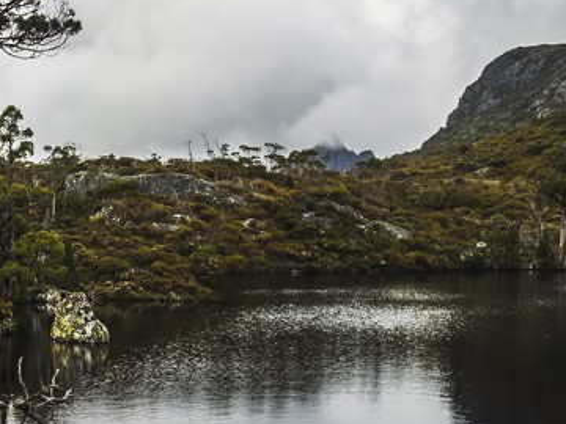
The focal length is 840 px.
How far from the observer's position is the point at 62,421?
32.4 metres

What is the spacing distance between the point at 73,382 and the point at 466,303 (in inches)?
1767

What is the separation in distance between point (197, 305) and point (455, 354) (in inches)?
1127

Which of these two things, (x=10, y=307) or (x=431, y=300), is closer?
(x=10, y=307)

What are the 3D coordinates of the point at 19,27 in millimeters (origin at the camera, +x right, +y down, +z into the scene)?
(-9353, -6565, 28287)

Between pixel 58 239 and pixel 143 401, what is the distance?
27.7 m

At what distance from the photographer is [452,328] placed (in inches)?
2445

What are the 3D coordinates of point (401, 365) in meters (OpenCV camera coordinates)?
(5.98, 8.10, 48.22)

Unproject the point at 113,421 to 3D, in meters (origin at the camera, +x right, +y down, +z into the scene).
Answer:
(-6.76, 8.27, 33.25)

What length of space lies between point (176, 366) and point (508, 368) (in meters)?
17.2

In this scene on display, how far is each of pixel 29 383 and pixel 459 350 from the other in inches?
1026

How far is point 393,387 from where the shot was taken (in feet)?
140

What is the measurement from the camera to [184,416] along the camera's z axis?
3485 centimetres

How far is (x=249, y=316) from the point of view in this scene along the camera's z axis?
219 feet

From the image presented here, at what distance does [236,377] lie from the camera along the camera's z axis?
143ft

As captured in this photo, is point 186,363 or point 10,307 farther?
point 10,307

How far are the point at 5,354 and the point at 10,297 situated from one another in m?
13.0

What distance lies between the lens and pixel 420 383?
43504 mm

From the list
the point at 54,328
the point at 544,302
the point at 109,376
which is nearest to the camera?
the point at 109,376

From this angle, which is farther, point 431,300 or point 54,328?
point 431,300

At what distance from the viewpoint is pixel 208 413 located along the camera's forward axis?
35741 millimetres

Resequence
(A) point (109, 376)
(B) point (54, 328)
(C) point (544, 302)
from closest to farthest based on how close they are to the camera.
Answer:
(A) point (109, 376)
(B) point (54, 328)
(C) point (544, 302)

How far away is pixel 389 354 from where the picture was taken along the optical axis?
169ft
